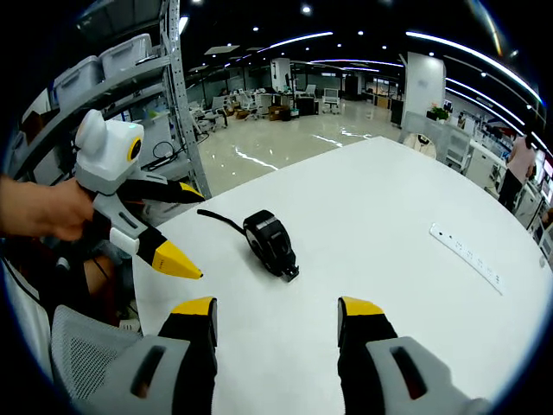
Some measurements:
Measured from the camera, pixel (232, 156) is 271 centimeters away.
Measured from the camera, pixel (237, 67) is 460 centimeters away.
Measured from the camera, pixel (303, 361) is 18 centimeters away.
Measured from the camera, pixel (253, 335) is 21 centimeters away.
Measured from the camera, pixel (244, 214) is 40 centimeters away.
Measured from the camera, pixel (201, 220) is 40 centimeters away.
